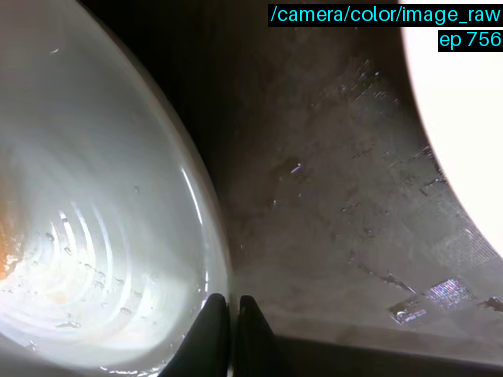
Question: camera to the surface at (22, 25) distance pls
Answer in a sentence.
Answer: It's roughly 8.4 centimeters from the lens.

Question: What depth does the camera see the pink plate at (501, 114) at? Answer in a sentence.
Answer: It's about 6.7 centimeters away.

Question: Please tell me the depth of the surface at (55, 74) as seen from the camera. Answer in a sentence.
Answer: I'd estimate 8.9 centimeters.

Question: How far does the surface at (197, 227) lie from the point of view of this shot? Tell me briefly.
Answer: 10.5 centimeters.

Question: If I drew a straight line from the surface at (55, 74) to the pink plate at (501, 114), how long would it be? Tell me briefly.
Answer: Straight line: 10.4 centimeters.

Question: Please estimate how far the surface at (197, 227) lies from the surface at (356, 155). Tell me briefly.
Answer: Roughly 5.1 centimeters in a straight line.

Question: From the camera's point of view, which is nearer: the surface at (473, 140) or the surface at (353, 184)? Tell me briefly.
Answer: The surface at (473, 140), by the look of it.

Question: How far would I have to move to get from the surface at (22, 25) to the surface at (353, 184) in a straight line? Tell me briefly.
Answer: 9.6 centimeters or so.

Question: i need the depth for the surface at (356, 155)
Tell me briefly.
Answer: Looks like 8.7 centimeters.

